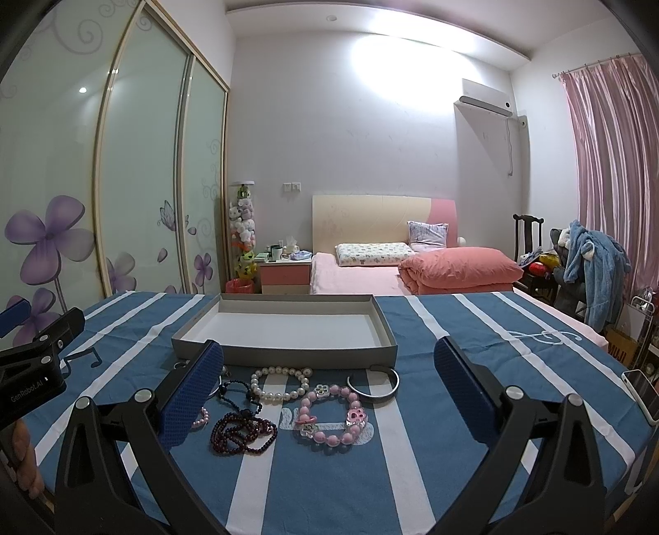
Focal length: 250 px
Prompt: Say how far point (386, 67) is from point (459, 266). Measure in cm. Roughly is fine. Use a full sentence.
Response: From point (386, 67) to point (459, 266) it is 226 centimetres.

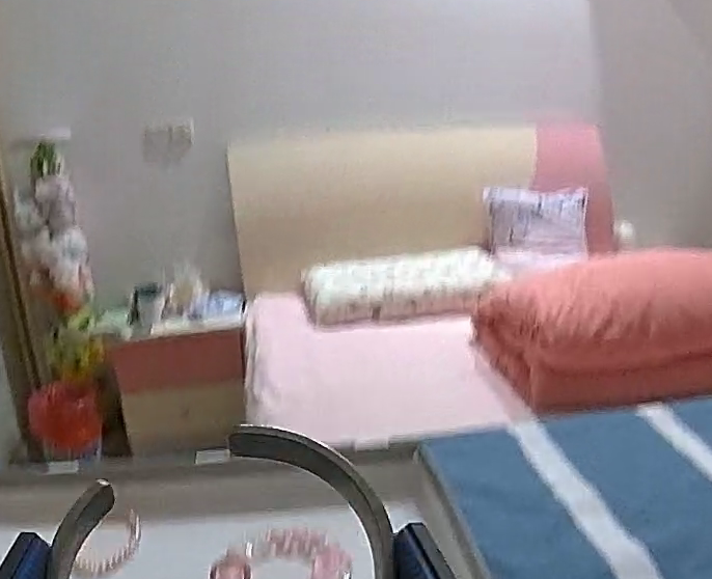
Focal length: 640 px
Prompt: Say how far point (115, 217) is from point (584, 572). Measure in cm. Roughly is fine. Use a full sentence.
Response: From point (115, 217) to point (584, 572) it is 220 centimetres.

